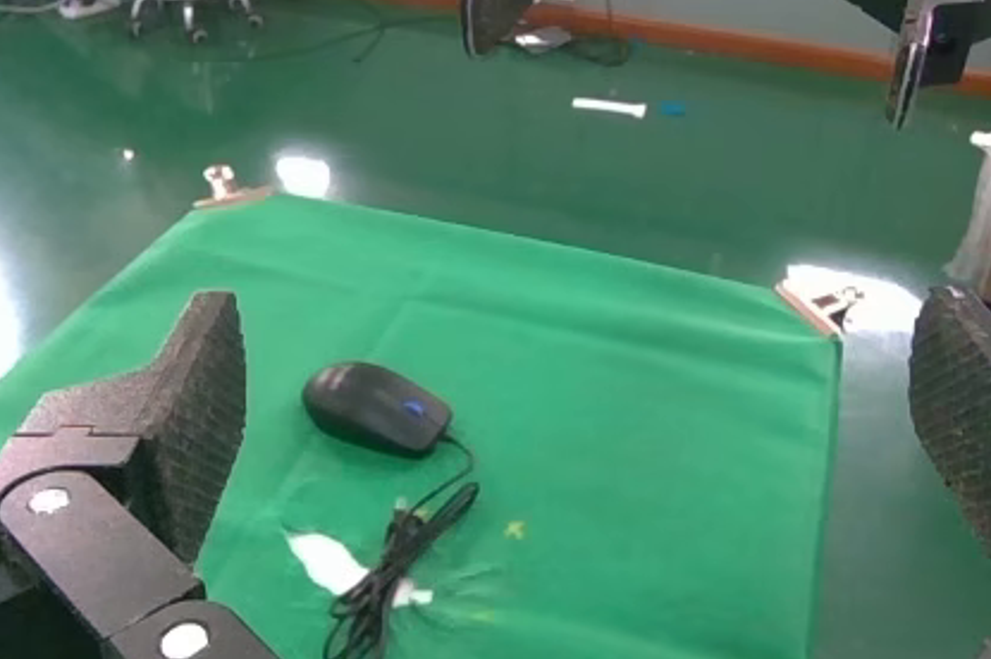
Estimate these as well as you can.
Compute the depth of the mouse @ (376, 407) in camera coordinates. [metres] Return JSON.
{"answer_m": 0.684}
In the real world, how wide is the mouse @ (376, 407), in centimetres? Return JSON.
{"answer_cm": 5.3}
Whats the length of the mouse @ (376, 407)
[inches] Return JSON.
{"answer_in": 4.0}
